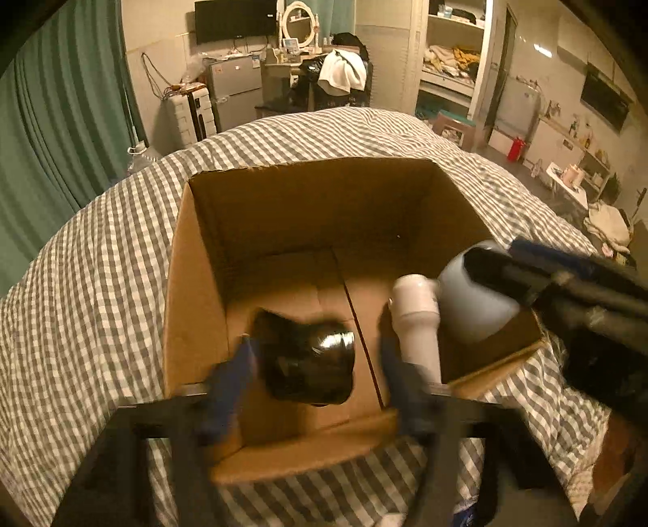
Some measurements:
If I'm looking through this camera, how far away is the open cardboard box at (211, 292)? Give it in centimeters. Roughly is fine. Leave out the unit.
18
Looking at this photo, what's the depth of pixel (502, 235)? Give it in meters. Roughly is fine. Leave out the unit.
0.33
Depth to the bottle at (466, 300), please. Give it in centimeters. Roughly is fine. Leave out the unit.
16
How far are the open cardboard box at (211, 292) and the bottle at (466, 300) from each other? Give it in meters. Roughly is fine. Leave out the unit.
0.19
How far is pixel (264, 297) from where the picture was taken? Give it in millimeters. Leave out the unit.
229
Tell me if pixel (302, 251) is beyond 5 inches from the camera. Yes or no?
Yes
